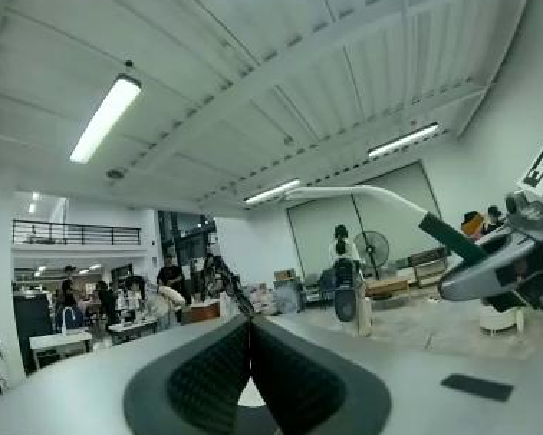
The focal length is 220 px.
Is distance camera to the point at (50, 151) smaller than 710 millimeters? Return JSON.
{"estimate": false}
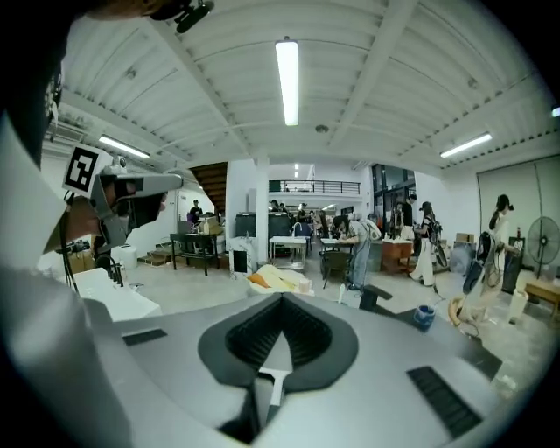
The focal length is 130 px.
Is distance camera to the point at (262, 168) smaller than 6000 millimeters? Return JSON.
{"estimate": true}
